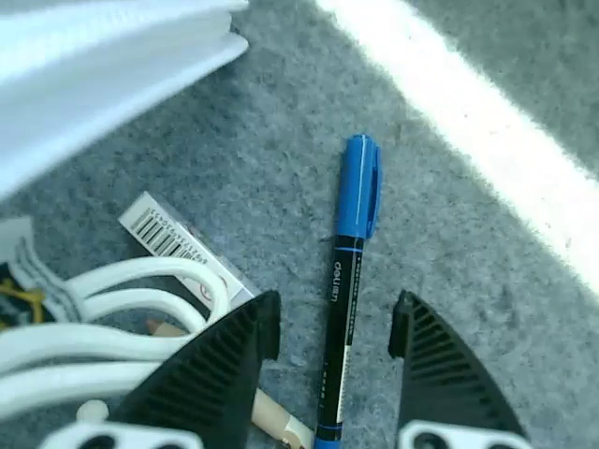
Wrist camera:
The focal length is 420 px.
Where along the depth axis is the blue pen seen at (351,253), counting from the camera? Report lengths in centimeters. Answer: 16.4 cm
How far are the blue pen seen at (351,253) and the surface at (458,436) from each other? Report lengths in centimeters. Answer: 9.3 cm
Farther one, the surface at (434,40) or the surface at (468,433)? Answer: the surface at (434,40)
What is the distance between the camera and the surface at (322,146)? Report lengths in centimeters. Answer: 17.9 cm
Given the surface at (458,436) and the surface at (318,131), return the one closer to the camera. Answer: the surface at (458,436)
